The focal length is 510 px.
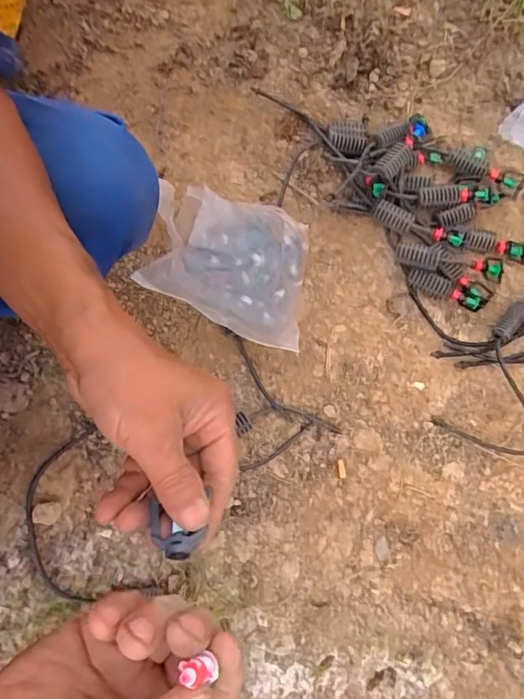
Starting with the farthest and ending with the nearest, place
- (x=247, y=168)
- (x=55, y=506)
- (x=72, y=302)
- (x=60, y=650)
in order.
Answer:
(x=247, y=168), (x=55, y=506), (x=72, y=302), (x=60, y=650)

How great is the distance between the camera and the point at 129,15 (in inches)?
29.53

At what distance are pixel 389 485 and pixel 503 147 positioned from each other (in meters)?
0.529

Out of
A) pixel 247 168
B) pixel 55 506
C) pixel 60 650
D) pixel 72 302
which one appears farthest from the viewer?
pixel 247 168

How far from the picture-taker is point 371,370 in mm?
703

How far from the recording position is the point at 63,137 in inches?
14.38

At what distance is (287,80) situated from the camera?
763mm

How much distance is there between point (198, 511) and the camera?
27.7 centimetres

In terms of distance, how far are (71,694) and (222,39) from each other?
0.813m

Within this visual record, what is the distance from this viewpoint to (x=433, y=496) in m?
0.676

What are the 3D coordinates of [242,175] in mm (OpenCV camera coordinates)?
(-28, -250, 737)

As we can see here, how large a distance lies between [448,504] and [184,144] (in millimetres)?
622

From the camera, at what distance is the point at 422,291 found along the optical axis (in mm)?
710

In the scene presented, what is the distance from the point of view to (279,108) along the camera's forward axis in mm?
744

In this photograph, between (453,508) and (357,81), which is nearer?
(453,508)

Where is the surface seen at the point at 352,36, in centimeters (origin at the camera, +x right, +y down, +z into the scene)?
(13.4, -46.3, 75.5)

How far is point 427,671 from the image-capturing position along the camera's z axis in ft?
2.107

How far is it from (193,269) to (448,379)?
37.7cm

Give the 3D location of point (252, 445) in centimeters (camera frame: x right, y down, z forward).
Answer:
(-1.3, 12.9, 69.0)

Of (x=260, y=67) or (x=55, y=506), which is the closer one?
(x=55, y=506)

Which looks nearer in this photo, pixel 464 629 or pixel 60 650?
pixel 60 650

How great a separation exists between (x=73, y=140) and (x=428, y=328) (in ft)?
1.698

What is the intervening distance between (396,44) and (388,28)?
25 millimetres
